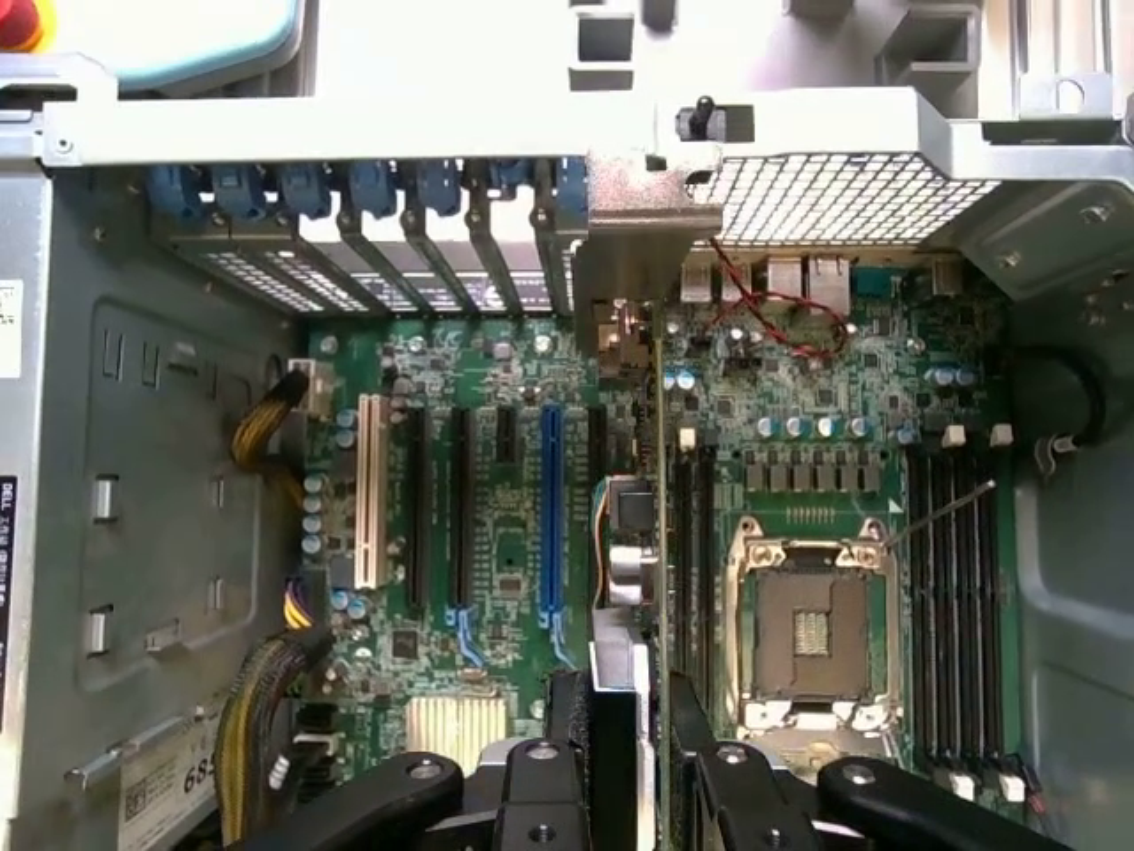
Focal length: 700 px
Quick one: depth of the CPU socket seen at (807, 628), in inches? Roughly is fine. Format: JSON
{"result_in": 12}
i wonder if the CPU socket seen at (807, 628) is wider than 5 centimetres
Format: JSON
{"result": true}
